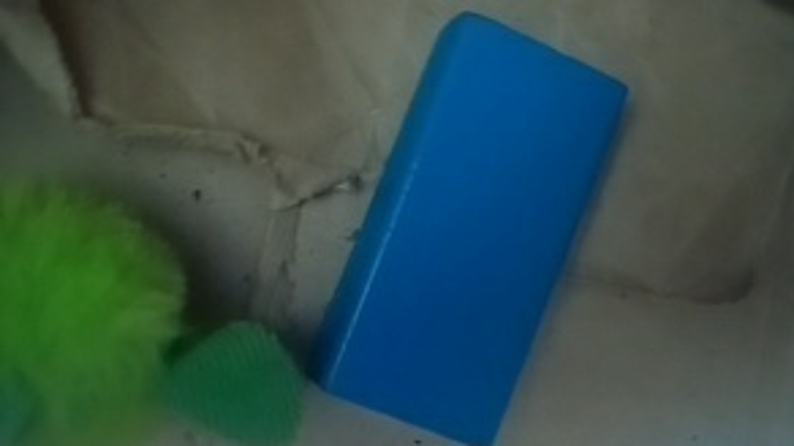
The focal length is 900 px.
Prompt: Told to pick the object farther right in the photo, which should the robot choose: the blue block at x=471, y=229 or the fuzzy green toy?
Response: The blue block.

Prompt: Camera's view: is rightward or leftward the way to push the fuzzy green toy so it ends up touching the blue block at x=471, y=229?
Response: Rightward.

